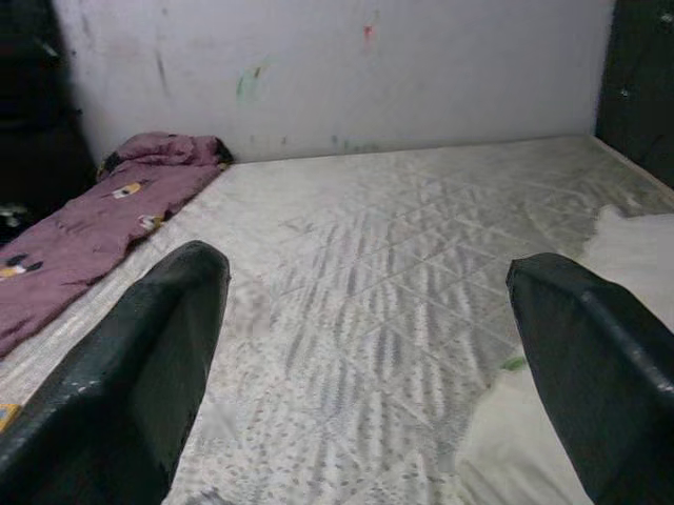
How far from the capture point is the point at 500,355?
0.614 m

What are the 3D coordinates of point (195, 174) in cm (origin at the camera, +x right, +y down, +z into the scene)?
(-47.0, -24.8, 143.9)

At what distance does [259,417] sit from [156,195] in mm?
957

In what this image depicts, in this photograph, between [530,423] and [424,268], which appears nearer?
[530,423]

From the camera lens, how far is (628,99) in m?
1.132

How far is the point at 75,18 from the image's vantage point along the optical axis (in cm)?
145.3

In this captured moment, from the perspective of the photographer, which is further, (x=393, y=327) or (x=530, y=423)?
(x=393, y=327)

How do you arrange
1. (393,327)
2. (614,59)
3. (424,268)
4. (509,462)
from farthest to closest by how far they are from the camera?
1. (614,59)
2. (424,268)
3. (393,327)
4. (509,462)

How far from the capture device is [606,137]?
4.104 feet

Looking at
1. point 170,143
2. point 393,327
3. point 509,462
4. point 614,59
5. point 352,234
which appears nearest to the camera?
point 509,462

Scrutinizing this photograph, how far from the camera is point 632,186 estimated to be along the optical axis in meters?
1.009

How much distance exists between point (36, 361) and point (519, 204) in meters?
1.034

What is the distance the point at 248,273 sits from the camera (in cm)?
90.2

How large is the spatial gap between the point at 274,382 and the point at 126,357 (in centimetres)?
59.5

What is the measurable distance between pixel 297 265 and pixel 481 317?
0.385 meters

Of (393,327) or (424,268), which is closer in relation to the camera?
(393,327)

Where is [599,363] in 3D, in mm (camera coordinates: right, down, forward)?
(43, 19, 70)

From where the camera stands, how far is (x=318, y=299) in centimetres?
78.5

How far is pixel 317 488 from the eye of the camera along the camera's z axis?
47.6 cm

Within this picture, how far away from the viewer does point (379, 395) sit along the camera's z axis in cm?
57.8

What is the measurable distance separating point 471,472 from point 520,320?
0.392 metres

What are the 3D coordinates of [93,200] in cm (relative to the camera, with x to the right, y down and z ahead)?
(-77.1, -15.2, 136.5)

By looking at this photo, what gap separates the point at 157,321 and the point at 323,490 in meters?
0.481
